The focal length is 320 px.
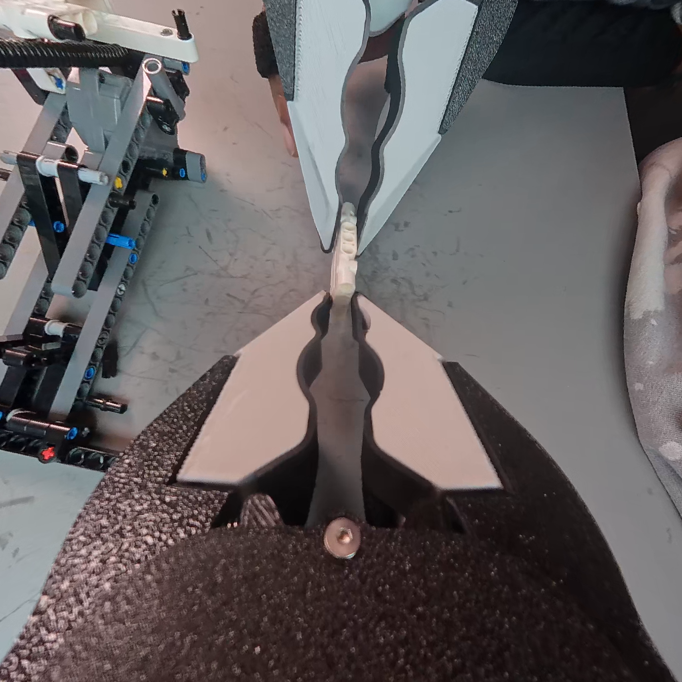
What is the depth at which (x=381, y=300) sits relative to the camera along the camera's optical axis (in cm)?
17.3

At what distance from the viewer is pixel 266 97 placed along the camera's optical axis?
0.207m

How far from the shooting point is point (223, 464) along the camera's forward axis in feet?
0.222

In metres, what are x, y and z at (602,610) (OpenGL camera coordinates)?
(0.039, -0.040, -0.049)

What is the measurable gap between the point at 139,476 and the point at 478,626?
6.3cm

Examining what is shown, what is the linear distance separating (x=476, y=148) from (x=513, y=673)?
245 mm

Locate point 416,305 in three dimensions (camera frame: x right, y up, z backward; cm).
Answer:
(4.1, 2.0, -17.3)

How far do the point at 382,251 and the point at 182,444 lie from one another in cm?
14.5

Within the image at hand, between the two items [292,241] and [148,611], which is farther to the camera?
[292,241]

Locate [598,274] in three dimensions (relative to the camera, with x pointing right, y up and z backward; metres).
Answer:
(0.151, 0.039, -0.186)

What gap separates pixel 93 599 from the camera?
0.049 m

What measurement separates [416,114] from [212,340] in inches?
5.34

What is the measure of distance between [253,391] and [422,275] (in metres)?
0.126

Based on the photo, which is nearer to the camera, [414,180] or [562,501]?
[562,501]

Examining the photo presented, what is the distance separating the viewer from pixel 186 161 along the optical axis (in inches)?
6.90

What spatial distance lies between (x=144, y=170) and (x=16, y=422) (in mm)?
125

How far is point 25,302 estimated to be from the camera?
0.145m

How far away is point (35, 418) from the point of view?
0.432ft

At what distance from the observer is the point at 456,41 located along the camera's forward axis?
116 mm

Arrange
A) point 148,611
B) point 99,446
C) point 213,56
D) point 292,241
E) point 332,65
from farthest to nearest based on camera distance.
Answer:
point 213,56 → point 292,241 → point 99,446 → point 332,65 → point 148,611

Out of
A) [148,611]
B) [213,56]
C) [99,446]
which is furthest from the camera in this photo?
[213,56]

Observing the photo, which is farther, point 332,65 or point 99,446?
point 99,446

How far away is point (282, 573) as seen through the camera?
4.9 cm
